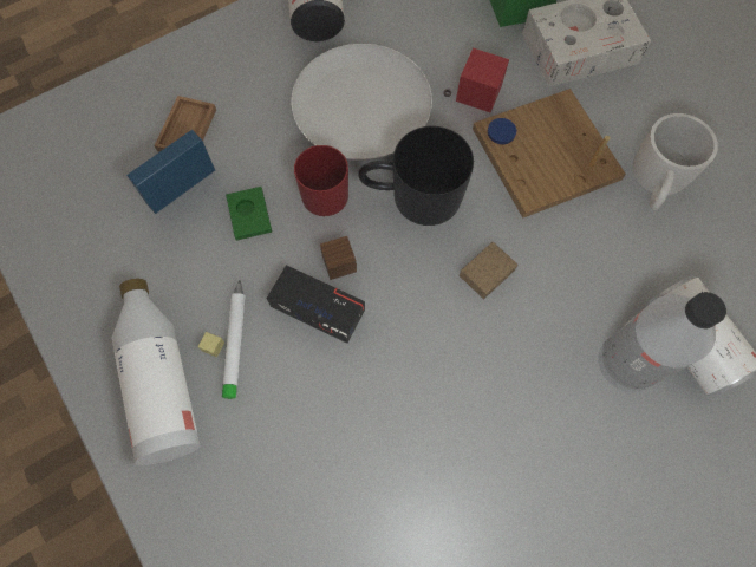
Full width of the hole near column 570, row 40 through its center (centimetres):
1.7 centimetres
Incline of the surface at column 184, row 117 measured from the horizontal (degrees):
0 deg
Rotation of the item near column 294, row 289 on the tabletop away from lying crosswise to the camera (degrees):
26 deg
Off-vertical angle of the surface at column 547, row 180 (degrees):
90 deg
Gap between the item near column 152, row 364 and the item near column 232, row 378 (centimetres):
3.4 centimetres
